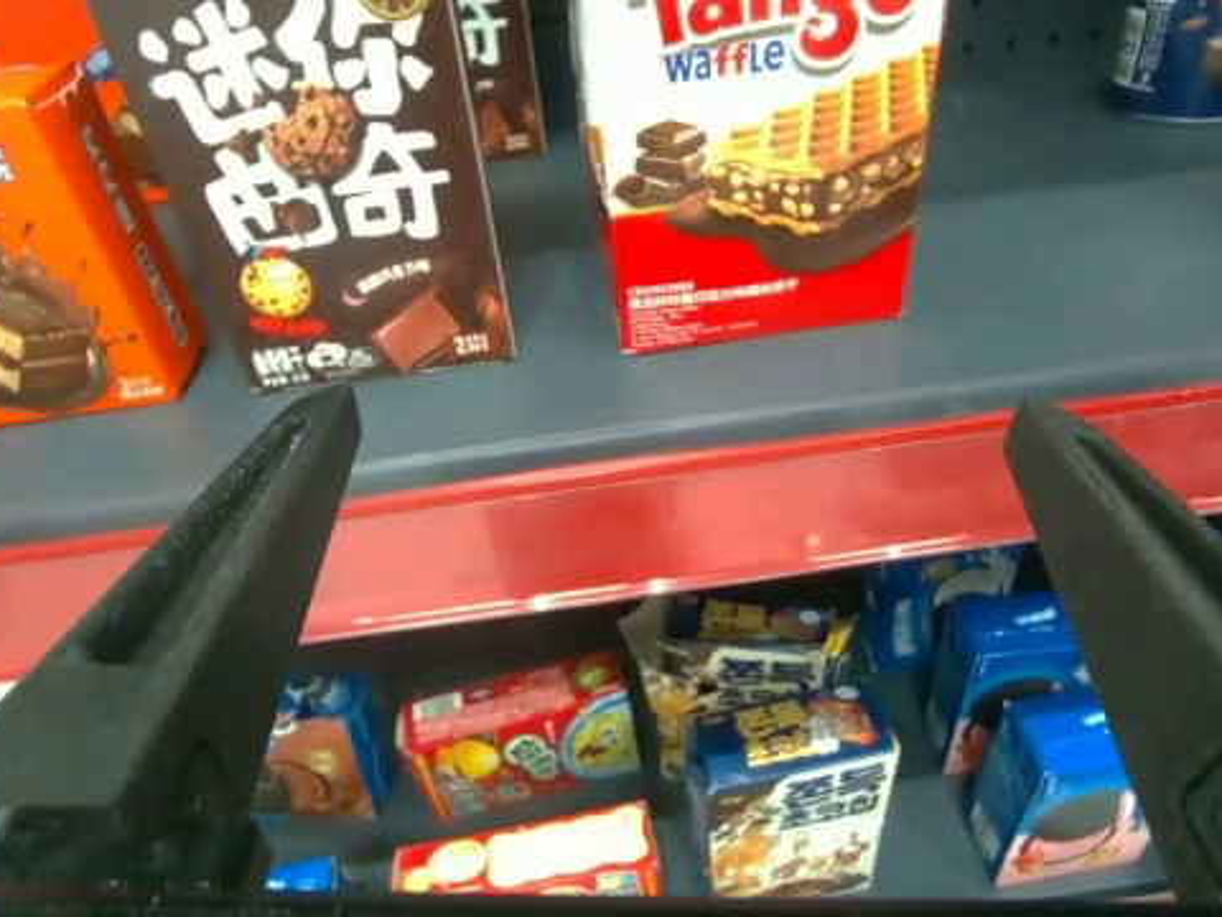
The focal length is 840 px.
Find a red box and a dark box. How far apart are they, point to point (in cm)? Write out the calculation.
Red box: at (505, 739), depth ≈ 55.9 cm
Dark box: at (296, 92), depth ≈ 21.9 cm
Difference in the image plane ≈ 28.3 cm
Depth difference = 55.9 - 21.9 = 34.0 cm
Straight-line distance = sqrt(difference in the image plane^2 + depth difference^2) = sqrt(28.3^2 + 34.0^2) = 44.2 cm
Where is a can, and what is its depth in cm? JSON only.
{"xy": [1202, 47], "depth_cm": 38.3}
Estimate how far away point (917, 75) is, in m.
0.235
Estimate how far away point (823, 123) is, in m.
0.239
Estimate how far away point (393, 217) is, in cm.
24.5
